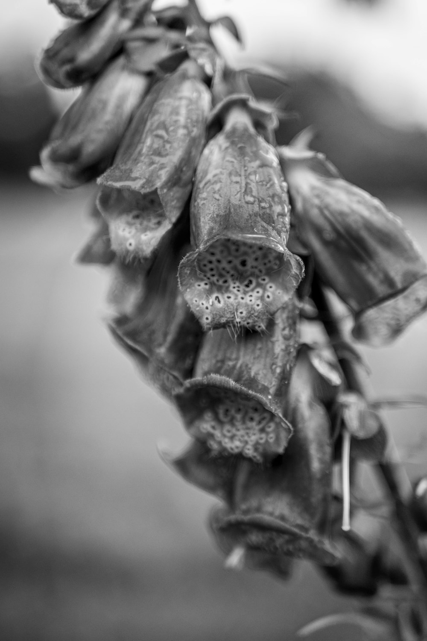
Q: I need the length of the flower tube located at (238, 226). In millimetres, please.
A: About 45 mm.
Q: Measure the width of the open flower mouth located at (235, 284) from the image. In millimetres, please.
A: About 21 mm.
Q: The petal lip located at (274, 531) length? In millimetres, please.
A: About 28 mm.
